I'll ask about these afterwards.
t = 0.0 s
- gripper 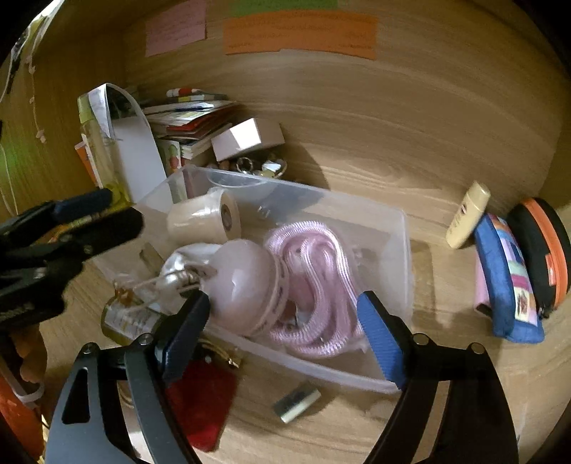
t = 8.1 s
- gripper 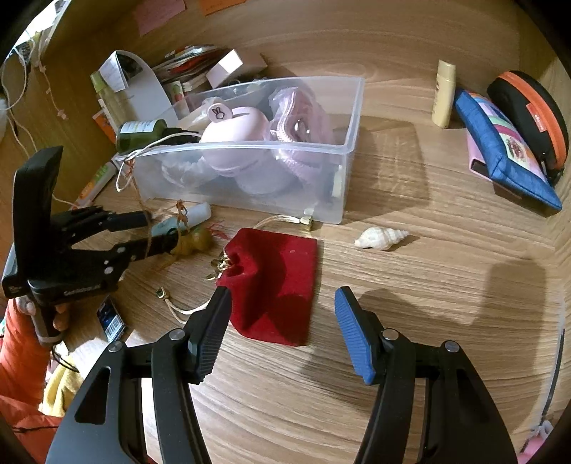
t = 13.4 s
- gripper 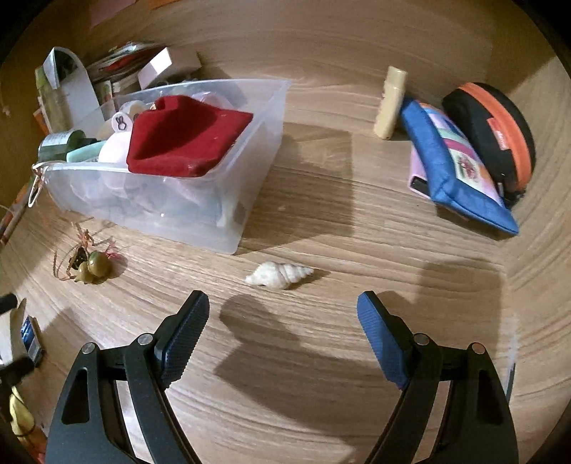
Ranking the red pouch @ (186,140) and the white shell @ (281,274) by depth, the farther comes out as the white shell.
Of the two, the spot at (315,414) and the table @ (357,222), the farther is the table @ (357,222).
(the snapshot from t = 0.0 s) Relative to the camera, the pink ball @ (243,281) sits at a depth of 11.6 centimetres.
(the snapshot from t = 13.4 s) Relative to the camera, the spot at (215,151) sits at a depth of 9.2 centimetres.
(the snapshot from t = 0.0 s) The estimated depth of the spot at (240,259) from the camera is 12.3 centimetres.
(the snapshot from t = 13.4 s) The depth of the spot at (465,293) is 12.9 centimetres.
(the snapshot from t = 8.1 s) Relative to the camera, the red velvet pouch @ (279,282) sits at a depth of 14.6 centimetres.
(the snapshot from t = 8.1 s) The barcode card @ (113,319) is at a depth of 14.7 centimetres.
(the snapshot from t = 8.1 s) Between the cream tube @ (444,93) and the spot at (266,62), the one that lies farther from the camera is the spot at (266,62).
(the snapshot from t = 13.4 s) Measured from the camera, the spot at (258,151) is 14.7 centimetres away.
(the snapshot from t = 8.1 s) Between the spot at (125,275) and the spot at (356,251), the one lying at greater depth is the spot at (125,275).
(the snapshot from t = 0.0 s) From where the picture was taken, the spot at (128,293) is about 12.5 centimetres away.
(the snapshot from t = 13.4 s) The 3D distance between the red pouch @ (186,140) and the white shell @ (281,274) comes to 9.1 centimetres.
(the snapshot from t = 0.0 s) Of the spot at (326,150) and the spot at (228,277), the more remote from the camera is the spot at (326,150).
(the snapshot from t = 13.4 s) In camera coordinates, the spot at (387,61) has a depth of 19.8 centimetres.
